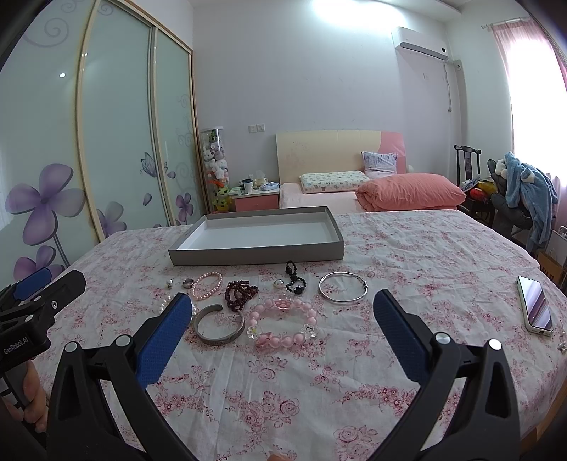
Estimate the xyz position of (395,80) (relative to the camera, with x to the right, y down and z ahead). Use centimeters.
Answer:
(134.3, -179.8, 190.8)

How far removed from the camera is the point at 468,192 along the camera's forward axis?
170.1 cm

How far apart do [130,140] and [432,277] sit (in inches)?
65.56

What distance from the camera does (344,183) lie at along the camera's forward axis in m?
1.895

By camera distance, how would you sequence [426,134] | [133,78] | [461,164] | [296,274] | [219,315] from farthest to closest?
[426,134]
[461,164]
[133,78]
[296,274]
[219,315]

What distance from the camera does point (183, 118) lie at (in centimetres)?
184.4

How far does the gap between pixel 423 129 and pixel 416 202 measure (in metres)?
1.752

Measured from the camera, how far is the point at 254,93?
2.037 metres

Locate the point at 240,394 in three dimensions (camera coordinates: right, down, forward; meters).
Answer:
(-0.040, 0.154, 0.159)

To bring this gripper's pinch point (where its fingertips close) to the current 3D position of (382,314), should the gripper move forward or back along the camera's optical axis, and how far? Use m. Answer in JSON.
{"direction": "back", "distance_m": 0.037}

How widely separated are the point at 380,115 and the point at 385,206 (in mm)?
1584

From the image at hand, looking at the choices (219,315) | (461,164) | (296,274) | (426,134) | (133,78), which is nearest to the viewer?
(219,315)

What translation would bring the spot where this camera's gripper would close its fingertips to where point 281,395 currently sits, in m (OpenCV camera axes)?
(-0.003, 0.114, 0.029)

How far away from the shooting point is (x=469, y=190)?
5.574 feet

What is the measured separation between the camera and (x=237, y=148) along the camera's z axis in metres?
2.275

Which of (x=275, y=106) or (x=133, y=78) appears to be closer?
(x=133, y=78)

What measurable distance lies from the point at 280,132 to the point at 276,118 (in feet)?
0.569

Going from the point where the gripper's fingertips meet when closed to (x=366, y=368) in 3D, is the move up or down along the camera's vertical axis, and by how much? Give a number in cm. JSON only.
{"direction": "down", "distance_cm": 10.0}

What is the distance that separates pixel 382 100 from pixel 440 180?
4.749ft

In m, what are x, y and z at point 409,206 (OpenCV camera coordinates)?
(0.765, -0.141, 1.162)

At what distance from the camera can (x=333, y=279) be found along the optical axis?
0.320m

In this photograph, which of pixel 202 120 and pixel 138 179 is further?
pixel 202 120

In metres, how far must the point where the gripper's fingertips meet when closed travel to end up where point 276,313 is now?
0.154

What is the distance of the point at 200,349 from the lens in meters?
0.212

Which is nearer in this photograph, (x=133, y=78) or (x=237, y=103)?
(x=133, y=78)

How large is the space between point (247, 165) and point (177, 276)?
215.7 centimetres

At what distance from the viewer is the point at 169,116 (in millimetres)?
1572
